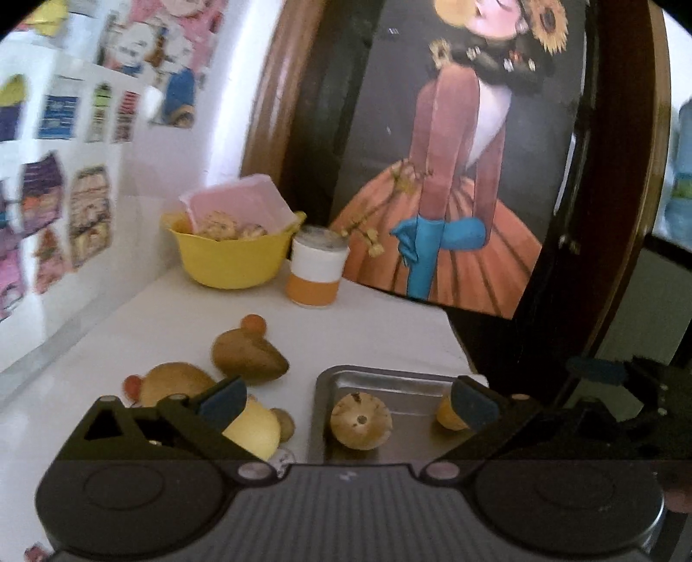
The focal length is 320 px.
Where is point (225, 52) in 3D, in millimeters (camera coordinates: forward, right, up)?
(404, -215, 434)

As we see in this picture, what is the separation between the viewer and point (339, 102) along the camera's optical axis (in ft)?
2.174

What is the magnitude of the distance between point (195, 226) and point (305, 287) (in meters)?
0.180

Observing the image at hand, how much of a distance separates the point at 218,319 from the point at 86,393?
20.0 cm

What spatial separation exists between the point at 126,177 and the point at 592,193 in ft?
3.531

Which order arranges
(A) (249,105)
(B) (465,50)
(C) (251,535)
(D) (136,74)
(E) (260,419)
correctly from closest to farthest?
(C) (251,535)
(E) (260,419)
(D) (136,74)
(A) (249,105)
(B) (465,50)

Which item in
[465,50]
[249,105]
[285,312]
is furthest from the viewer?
[465,50]

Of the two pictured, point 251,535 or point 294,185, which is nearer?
point 251,535

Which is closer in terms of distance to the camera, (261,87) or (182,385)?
(182,385)

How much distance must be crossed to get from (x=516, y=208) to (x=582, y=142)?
12.75 inches

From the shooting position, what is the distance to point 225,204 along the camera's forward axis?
42.6cm

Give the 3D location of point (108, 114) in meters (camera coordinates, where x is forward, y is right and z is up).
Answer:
(0.221, -0.251, 0.195)

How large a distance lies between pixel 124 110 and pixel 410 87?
2.091 feet

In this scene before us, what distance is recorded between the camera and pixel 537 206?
2.454 feet

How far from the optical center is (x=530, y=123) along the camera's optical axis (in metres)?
0.656

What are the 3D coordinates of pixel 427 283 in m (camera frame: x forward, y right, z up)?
(0.848, 0.214, 0.045)

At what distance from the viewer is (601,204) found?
665 mm

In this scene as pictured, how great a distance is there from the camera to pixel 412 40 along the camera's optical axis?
1.918 ft

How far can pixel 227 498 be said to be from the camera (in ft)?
0.152

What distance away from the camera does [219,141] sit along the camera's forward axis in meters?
0.508

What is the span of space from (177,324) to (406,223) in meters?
0.602

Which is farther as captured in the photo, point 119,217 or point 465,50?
point 465,50

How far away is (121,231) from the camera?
316mm
